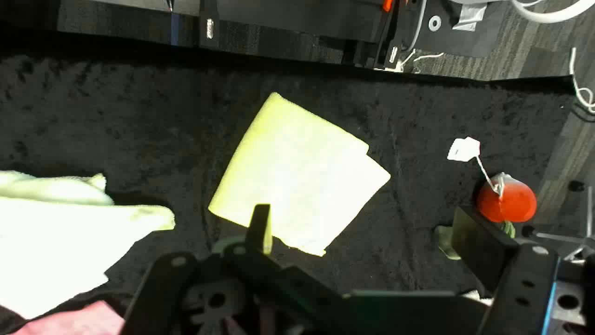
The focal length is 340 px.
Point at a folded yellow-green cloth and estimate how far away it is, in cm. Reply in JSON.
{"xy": [297, 172], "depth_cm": 42.7}
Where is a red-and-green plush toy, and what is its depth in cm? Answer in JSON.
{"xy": [506, 203], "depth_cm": 54.0}
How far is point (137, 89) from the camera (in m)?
0.356
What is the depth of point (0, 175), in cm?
32.7
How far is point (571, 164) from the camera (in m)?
2.018
